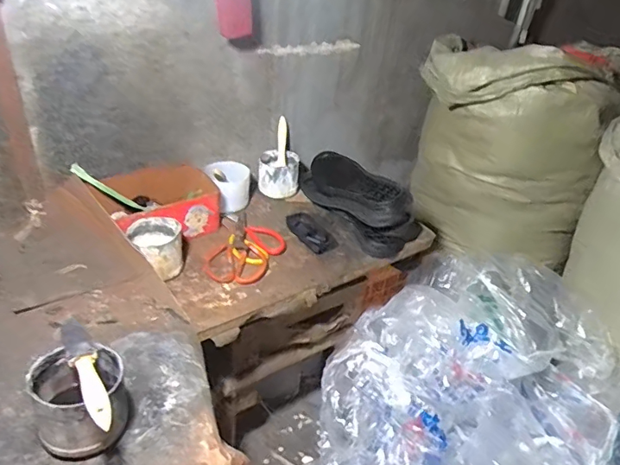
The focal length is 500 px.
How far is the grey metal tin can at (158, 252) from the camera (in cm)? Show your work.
Opposite edges: (163, 217), (163, 281)
Physical size parallel to the image plane ≈ 10.7 cm
Size in the image = 281 - 217 = 64 px
Distance from the camera = focal length * physical size / size in the image = 500 * 10.7 / 64 = 83.6 cm
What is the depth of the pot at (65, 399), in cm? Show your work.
Opposite edges: (62, 346), (62, 458)
Physical size parallel to the image plane ≈ 12.1 cm
Size in the image = 458 - 346 = 112 px
Distance from the camera = focal length * physical size / size in the image = 500 * 12.1 / 112 = 54.0 cm
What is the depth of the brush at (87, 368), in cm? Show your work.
Opposite edges: (71, 317), (104, 431)
Physical size parallel to the image plane ≈ 12.4 cm
Size in the image = sqrt((104 - 71)^2 + (431 - 317)^2) = 119 px
Distance from the camera = focal length * physical size / size in the image = 500 * 12.4 / 119 = 52.1 cm
